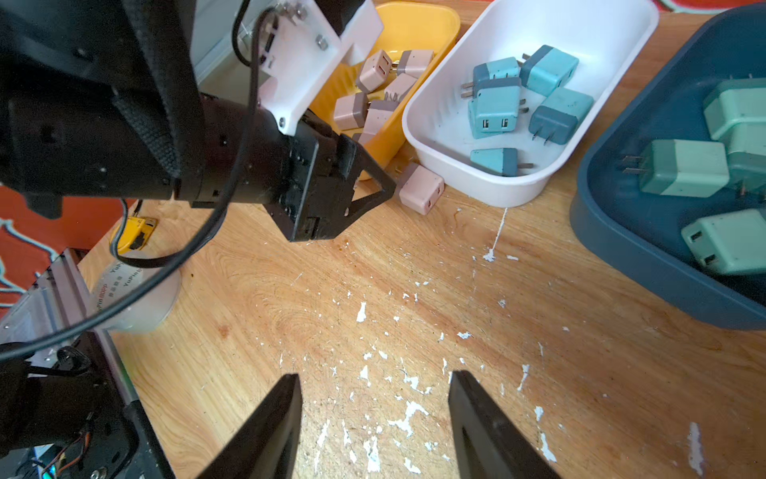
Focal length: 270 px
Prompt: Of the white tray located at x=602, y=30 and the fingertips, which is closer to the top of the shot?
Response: The white tray located at x=602, y=30 is nearer the top of the shot than the fingertips.

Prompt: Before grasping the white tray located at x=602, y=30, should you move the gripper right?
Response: yes

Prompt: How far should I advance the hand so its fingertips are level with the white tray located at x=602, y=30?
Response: The forward distance from the fingertips along the approach axis to the white tray located at x=602, y=30 is 12.2 inches.

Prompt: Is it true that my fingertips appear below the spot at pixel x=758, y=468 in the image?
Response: No.

